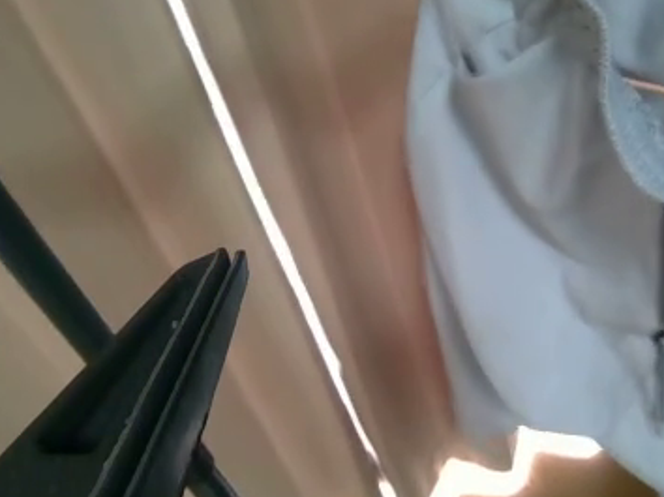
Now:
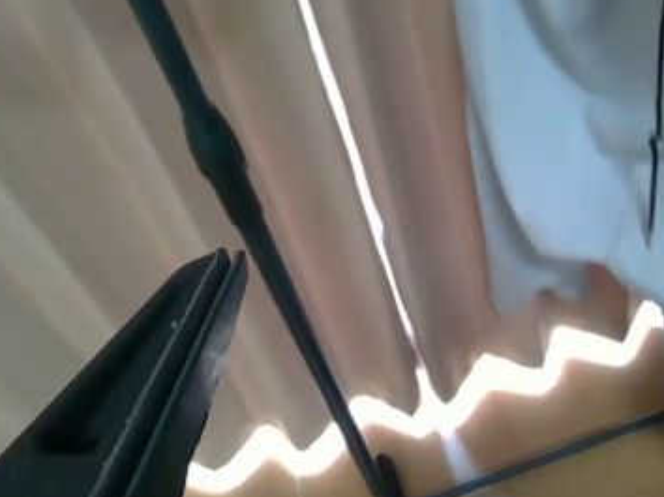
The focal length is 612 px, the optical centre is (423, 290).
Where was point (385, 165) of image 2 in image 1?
[341, 310]
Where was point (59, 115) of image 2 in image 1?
out of view
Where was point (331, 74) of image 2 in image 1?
[277, 229]
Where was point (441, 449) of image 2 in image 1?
out of view
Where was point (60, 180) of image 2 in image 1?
out of view
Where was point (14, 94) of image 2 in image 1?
out of view
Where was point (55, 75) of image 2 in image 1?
out of view
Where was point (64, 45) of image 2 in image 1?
out of view
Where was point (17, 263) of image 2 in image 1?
out of view
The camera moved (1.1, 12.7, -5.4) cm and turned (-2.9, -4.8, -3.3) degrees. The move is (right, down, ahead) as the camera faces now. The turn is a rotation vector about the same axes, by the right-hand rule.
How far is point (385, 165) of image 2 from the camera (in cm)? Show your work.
Match in image 1: (341, 310)
Lens distortion: small
Corrected for the turn = (341, 310) rotated by (2.9, 4.8, 3.3) degrees = (393, 276)
Parallax in y = 276 - 165 = 111 px
Pixels from centre = 276 - 290 = -14 px
Depth = (focal length · move down - pixels from centre · move ahead) / parallax = (612 · 12.7 - (-14) · (-5.4)) / 111 = (7772.4 - 75.6) / 111 = 7696.8 / 111 = 69.3 cm
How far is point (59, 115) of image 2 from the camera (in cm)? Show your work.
Match in image 1: out of view, so can't triangulate
Estimated depth ≈ 58.1 cm
